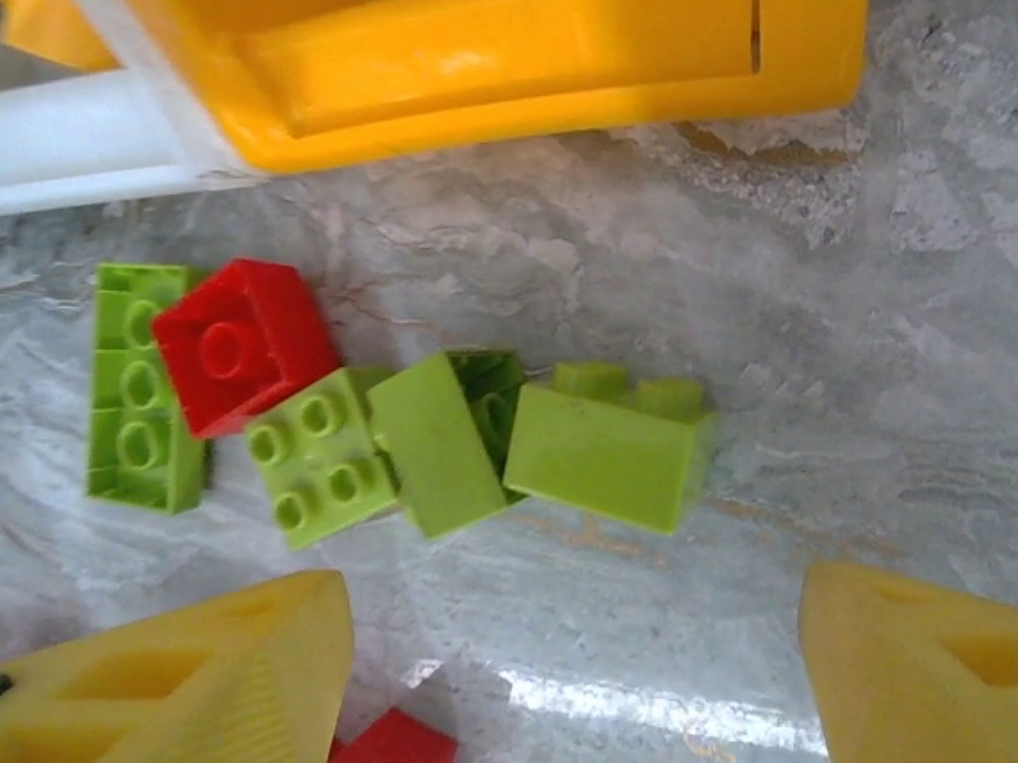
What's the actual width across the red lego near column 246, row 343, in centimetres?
4
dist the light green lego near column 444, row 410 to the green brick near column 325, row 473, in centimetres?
4
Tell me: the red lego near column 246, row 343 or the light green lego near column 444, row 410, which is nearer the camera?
light green lego
